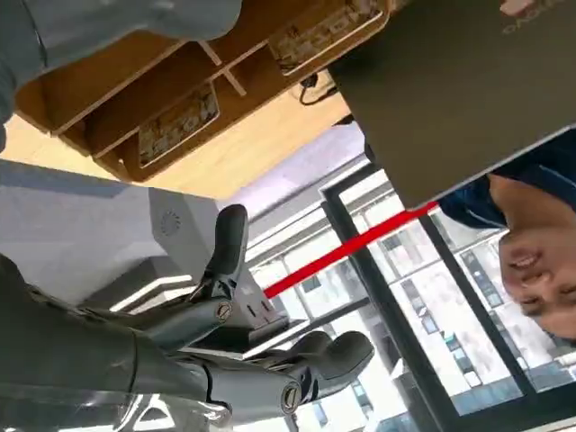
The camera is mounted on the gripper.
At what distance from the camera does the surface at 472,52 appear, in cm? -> 38.8 centimetres
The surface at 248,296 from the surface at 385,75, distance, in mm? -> 1161 millimetres
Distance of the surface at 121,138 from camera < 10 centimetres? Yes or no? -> no
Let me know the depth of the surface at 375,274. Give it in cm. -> 375.2 centimetres
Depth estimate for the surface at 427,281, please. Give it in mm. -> 3634 millimetres
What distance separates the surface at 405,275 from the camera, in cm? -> 370.9 centimetres
